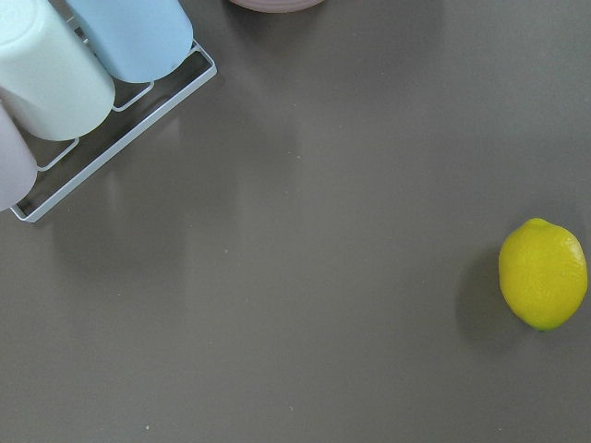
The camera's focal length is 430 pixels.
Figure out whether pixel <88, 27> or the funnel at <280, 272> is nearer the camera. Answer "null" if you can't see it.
null

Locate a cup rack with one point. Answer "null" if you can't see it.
<132, 135>

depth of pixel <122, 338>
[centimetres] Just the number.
38.0

